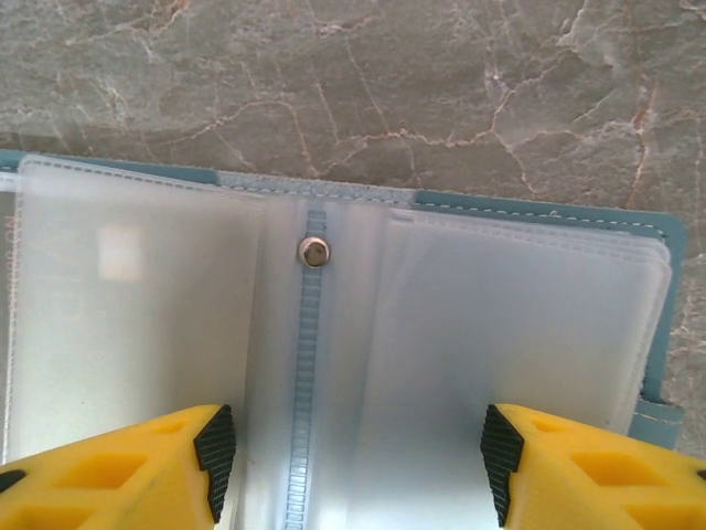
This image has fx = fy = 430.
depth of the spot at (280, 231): 0.088 meters
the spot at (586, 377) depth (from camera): 0.093 meters
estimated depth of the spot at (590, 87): 0.092 meters
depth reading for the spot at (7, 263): 0.091 meters
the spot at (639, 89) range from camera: 0.092 meters
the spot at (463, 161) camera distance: 0.094 meters
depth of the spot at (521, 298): 0.091 meters
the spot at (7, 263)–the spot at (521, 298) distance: 0.109 meters
